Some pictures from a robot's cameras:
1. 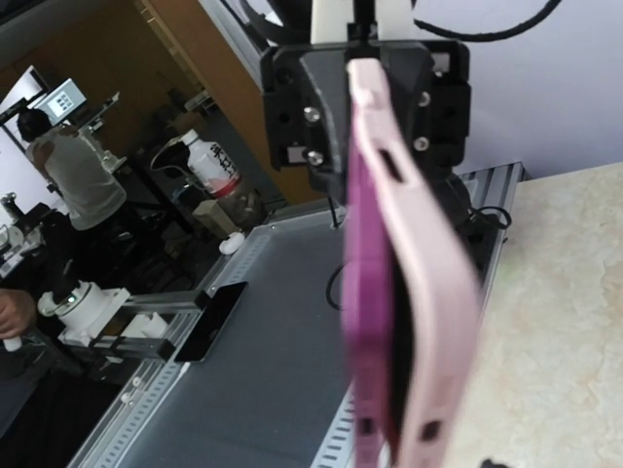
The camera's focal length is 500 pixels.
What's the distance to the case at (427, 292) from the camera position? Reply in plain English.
The z-distance from the camera to the case at (427, 292) is 86 mm.
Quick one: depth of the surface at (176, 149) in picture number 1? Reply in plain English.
From where the picture was taken, the surface at (176, 149) in picture number 1 is about 3402 mm away.
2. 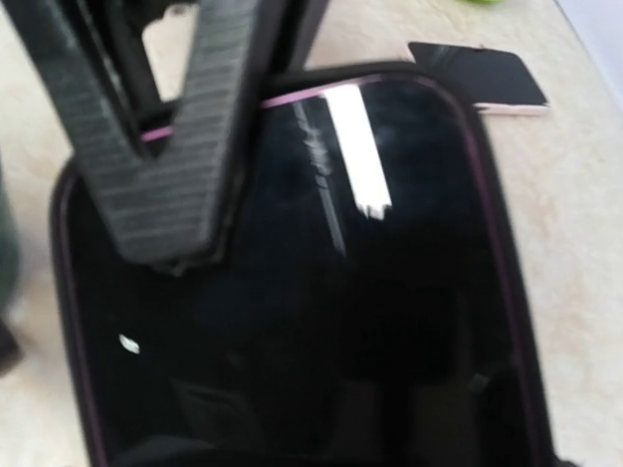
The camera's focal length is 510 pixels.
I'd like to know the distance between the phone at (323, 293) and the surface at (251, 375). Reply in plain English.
Straight-line distance, the phone at (323, 293) to the surface at (251, 375): 18 mm.
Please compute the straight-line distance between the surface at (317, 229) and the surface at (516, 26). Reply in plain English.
Going straight from the surface at (317, 229) to the surface at (516, 26) covers 551 mm.
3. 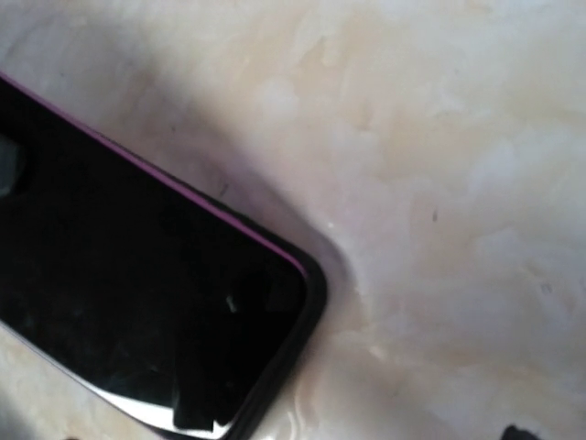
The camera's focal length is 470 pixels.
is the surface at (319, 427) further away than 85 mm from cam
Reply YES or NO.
YES
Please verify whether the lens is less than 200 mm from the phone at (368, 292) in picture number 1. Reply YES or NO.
YES
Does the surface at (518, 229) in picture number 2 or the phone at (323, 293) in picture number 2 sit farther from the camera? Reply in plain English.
Of the pair the surface at (518, 229) in picture number 2 and the phone at (323, 293) in picture number 2, the one farther out is the surface at (518, 229) in picture number 2.
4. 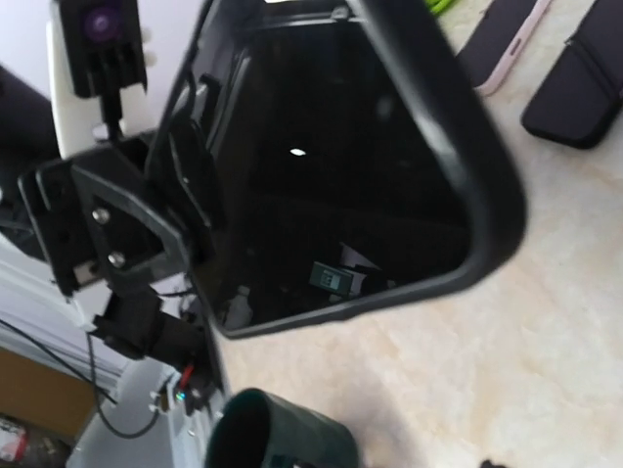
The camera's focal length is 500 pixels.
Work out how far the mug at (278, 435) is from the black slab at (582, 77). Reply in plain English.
Going straight from the mug at (278, 435) to the black slab at (582, 77) covers 329 mm.
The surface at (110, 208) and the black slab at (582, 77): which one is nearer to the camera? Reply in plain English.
Measured from the camera, the closer of the surface at (110, 208) and the black slab at (582, 77) is the surface at (110, 208).
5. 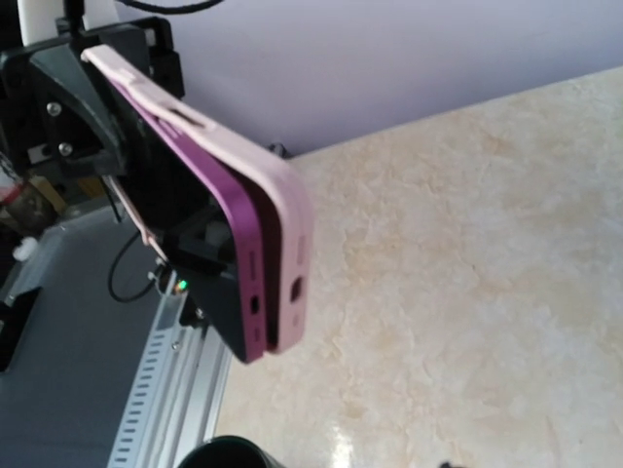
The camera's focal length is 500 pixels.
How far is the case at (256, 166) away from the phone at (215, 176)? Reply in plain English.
The distance of the case at (256, 166) from the phone at (215, 176) is about 11 mm.
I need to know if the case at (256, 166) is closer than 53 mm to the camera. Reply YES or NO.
NO
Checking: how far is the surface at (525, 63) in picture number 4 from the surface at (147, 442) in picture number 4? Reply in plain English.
A straight line from the surface at (525, 63) in picture number 4 to the surface at (147, 442) in picture number 4 would be 659 mm long.
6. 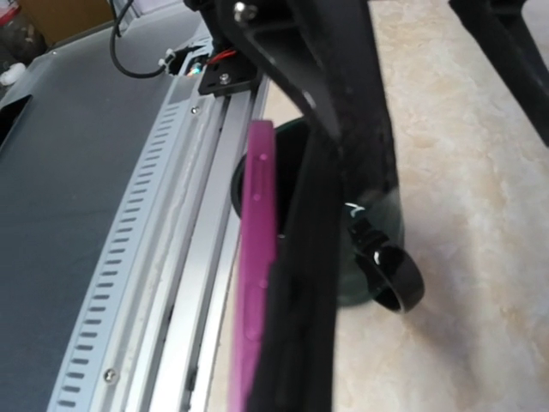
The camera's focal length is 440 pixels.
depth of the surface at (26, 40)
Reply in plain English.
The photo places the surface at (26, 40) at a depth of 775 mm.
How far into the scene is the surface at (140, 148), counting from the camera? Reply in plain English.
Looking through the camera, the surface at (140, 148) is about 444 mm away.
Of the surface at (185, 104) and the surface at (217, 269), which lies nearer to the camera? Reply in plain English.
Of the two, the surface at (185, 104) and the surface at (217, 269), the one nearest the camera is the surface at (217, 269).
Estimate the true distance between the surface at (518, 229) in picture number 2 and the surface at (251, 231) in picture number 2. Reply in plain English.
A string stretched from the surface at (518, 229) in picture number 2 to the surface at (251, 231) in picture number 2 would measure 332 mm.
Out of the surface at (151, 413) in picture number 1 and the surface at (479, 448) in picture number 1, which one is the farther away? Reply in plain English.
Ranking the surface at (151, 413) in picture number 1 and the surface at (479, 448) in picture number 1 by depth, the farther comes out as the surface at (151, 413) in picture number 1.
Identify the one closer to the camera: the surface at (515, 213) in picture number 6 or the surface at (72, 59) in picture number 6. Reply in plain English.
Between the surface at (515, 213) in picture number 6 and the surface at (72, 59) in picture number 6, the lens is nearest to the surface at (515, 213) in picture number 6.
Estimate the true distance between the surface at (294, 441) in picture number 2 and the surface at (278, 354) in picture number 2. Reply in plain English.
The segment joining the surface at (294, 441) in picture number 2 and the surface at (278, 354) in picture number 2 has a length of 15 mm.
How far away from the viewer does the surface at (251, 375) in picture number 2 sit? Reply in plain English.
The depth at the surface at (251, 375) in picture number 2 is 81 mm.
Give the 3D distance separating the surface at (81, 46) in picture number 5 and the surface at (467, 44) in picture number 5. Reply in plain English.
As the crow flies, the surface at (81, 46) in picture number 5 to the surface at (467, 44) in picture number 5 is 522 mm.
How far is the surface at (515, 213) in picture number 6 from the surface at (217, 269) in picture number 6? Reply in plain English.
Going straight from the surface at (515, 213) in picture number 6 to the surface at (217, 269) in picture number 6 covers 209 mm.
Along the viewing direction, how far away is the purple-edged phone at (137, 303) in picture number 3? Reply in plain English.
The depth of the purple-edged phone at (137, 303) in picture number 3 is 136 mm.
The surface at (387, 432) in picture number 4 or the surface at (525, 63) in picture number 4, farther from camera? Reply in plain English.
Depth comparison of the surface at (387, 432) in picture number 4 and the surface at (525, 63) in picture number 4: the farther is the surface at (525, 63) in picture number 4.
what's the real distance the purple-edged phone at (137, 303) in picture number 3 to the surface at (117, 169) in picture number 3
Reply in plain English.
The straight-line distance between the purple-edged phone at (137, 303) in picture number 3 and the surface at (117, 169) in picture number 3 is 41 mm.
